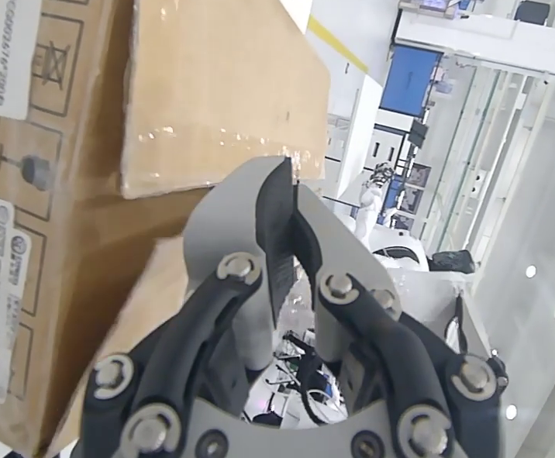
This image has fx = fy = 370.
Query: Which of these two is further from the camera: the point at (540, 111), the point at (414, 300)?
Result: the point at (540, 111)
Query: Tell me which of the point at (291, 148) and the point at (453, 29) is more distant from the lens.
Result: the point at (453, 29)
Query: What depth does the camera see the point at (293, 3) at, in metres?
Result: approximately 0.63 m
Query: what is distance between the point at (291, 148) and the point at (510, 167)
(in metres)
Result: approximately 7.10 m
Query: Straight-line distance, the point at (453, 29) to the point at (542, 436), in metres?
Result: approximately 6.35 m
